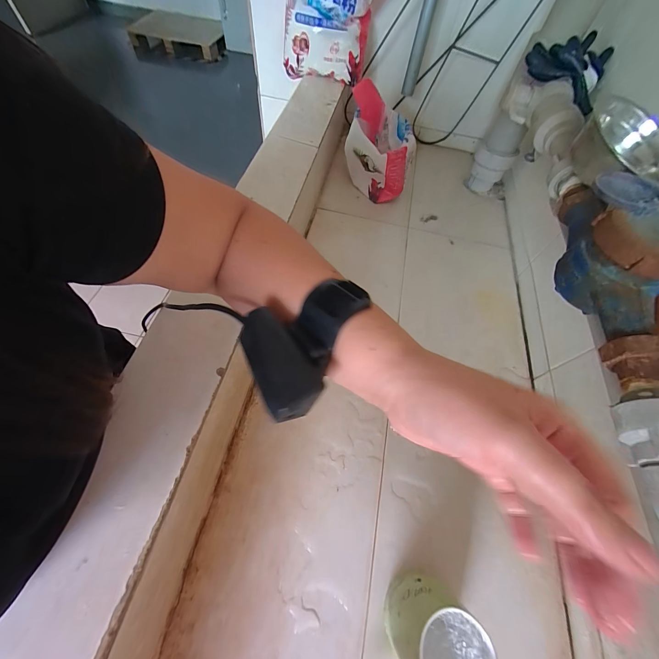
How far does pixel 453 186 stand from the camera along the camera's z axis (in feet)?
2.879

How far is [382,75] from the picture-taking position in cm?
79.1

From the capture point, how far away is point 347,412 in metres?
0.458

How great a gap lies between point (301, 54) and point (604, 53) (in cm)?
60.0

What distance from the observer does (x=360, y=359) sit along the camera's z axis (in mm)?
169

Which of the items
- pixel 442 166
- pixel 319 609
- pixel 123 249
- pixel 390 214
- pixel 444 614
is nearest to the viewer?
pixel 123 249

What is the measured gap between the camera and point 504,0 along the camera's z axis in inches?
25.21

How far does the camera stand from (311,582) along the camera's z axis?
36.1 cm

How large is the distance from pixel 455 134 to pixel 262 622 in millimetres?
1188

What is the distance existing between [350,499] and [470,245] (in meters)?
0.620

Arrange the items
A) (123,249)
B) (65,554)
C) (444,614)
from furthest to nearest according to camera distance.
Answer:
1. (444,614)
2. (65,554)
3. (123,249)

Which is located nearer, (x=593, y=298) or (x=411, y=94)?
(x=593, y=298)

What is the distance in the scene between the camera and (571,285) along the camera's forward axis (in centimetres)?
32.4

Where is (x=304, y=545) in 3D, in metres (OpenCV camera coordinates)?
(-0.033, 0.284, 0.379)

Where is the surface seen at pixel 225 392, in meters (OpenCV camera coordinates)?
(-0.128, 0.078, 0.354)

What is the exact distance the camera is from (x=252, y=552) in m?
0.370

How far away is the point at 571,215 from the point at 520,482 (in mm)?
422

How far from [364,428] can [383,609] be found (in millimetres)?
210

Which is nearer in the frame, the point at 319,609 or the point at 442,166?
the point at 319,609

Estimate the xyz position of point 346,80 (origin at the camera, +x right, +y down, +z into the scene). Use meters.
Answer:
(0.044, -0.633, 0.731)

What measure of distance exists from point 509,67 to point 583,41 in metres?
0.249

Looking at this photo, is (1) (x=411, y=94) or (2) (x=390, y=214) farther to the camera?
(1) (x=411, y=94)

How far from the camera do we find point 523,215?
67.9 cm
